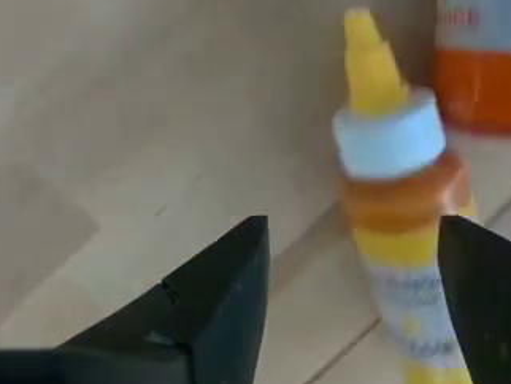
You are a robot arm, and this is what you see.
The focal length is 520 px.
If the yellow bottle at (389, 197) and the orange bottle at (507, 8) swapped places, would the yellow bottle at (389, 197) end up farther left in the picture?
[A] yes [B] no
B
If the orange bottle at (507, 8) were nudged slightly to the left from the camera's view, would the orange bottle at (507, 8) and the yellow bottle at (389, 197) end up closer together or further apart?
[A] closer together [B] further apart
A
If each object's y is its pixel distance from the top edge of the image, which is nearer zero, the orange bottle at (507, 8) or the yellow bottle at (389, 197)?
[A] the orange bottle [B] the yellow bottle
A
